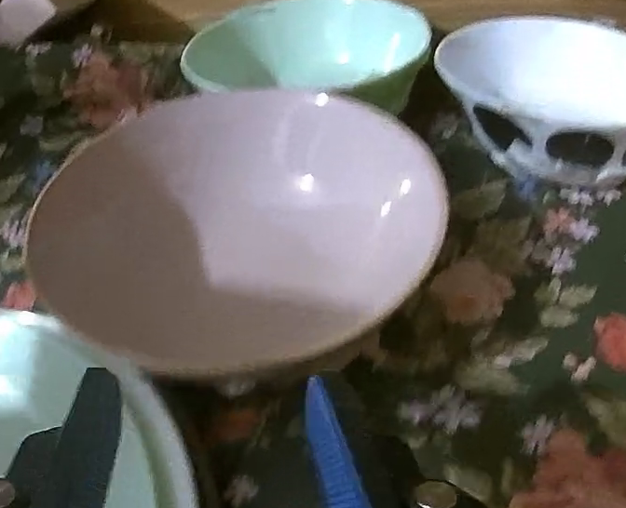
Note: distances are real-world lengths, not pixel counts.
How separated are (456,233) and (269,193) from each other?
8.9cm

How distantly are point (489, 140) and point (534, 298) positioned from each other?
8.5 cm

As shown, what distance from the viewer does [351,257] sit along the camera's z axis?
9.38 inches

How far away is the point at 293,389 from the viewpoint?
207 millimetres

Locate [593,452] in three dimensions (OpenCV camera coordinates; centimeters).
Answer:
(10.1, 6.8, 17.6)

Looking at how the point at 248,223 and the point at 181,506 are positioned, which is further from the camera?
the point at 248,223

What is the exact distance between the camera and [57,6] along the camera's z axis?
1.056 feet

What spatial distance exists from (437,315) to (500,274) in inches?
1.43

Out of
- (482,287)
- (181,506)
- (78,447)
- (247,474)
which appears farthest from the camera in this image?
(482,287)

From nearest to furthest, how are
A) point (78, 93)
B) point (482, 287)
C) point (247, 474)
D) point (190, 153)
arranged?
point (247, 474) < point (482, 287) < point (190, 153) < point (78, 93)

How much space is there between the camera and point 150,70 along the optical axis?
1.168 ft

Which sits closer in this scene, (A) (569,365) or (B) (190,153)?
(A) (569,365)

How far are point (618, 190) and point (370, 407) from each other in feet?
0.573

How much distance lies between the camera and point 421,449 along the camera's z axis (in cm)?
18.5

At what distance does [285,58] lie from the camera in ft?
1.229

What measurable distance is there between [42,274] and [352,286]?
4.71 inches

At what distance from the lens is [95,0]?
14.71 inches

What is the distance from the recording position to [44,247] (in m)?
0.202

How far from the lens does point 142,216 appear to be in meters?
0.253

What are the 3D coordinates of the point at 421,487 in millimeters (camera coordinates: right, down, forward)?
(17, 34, 80)

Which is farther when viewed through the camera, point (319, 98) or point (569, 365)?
point (319, 98)

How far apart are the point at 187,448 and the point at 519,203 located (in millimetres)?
191

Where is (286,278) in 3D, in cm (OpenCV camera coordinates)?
(-1.1, 1.0, 24.6)
